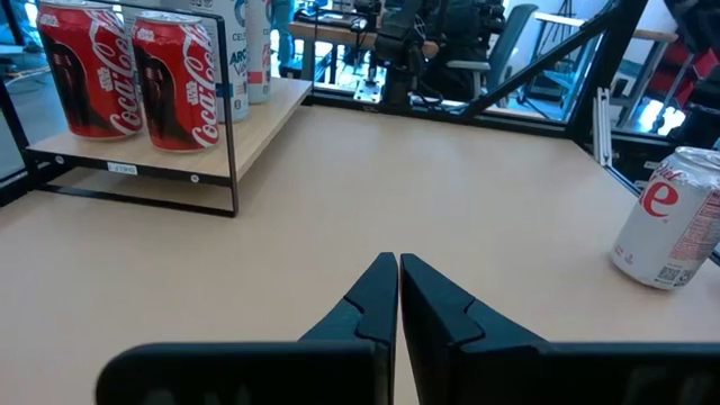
point (478, 191) depth (centimeters): 49
sensor-to-point (677, 159) distance (centimeters): 32
line length point (208, 302) to point (97, 69) (centimeters): 24
camera depth of point (208, 302) (centimeters): 27
point (97, 69) distance to camera (centimeters): 33
point (378, 267) camera distance (centimeters): 9
